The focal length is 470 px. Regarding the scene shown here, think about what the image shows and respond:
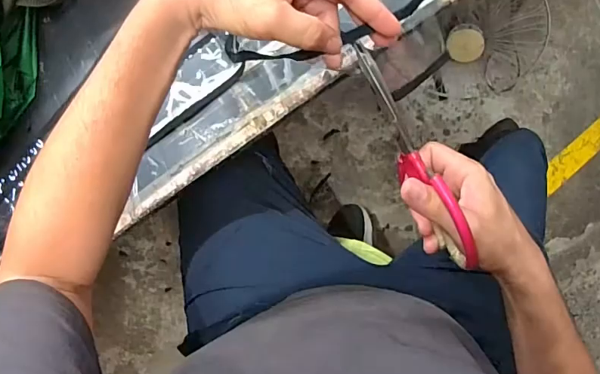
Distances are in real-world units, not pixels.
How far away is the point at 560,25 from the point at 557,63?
0.487ft

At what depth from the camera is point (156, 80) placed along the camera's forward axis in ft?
1.033

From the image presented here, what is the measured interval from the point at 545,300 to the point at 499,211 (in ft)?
0.295

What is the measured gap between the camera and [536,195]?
611mm

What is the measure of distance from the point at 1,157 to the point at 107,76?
374 mm

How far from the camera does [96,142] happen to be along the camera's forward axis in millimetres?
301

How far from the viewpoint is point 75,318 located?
0.304 meters

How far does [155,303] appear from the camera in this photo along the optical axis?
1.273 metres

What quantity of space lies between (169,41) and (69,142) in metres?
0.101

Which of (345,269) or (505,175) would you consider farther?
(505,175)

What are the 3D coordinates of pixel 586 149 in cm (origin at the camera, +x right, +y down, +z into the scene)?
(85.9, -11.1, 120.4)

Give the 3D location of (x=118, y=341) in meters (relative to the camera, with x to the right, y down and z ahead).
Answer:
(-0.550, 0.472, 1.282)

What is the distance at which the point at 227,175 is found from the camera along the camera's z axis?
2.040ft

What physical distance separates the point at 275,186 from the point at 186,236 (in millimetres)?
141

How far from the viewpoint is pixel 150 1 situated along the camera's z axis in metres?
0.290

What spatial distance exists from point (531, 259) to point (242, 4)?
295 millimetres

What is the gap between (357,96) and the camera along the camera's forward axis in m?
1.267

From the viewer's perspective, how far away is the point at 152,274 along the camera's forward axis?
128.2 cm

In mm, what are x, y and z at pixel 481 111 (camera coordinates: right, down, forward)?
(521, -216, 1249)
